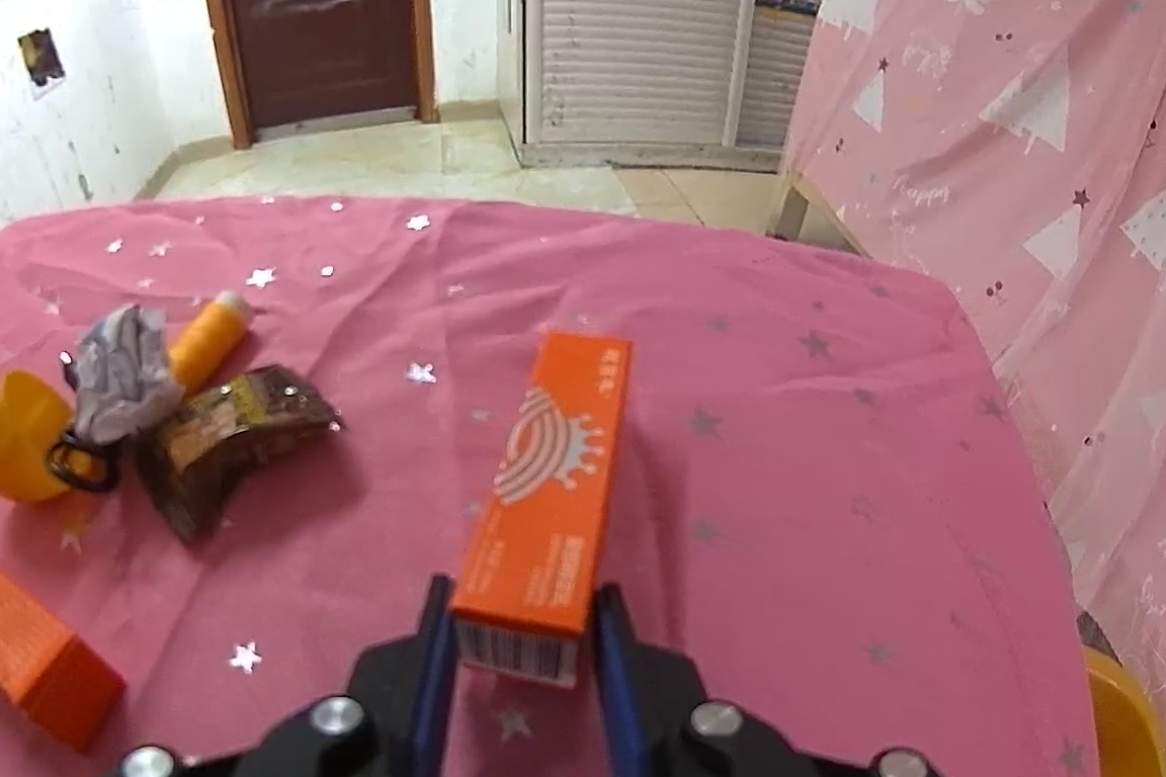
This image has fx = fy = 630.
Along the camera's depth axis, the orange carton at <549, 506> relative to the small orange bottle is closer.
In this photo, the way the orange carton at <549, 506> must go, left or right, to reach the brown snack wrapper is left.
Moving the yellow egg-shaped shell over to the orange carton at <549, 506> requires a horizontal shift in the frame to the right.
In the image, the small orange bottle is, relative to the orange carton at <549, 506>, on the left.
